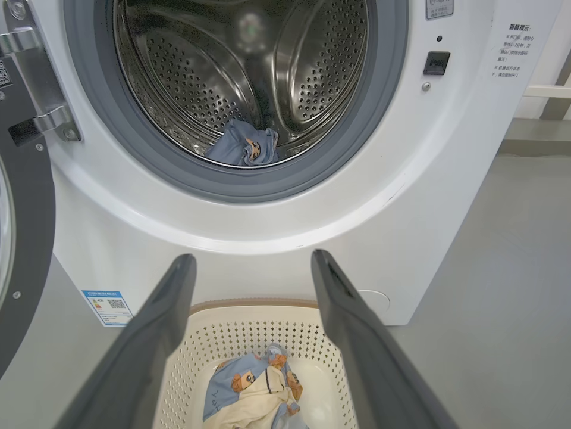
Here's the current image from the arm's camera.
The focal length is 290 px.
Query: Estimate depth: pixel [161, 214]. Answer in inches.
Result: approx. 14.7 in
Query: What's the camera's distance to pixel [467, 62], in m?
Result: approx. 0.274 m
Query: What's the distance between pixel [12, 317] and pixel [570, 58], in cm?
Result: approx. 170.1 cm
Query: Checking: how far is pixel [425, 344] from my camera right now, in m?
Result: approx. 0.529 m
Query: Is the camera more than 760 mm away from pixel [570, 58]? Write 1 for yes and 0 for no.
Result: 1
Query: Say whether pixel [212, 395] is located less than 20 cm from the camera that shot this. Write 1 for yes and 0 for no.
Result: 0
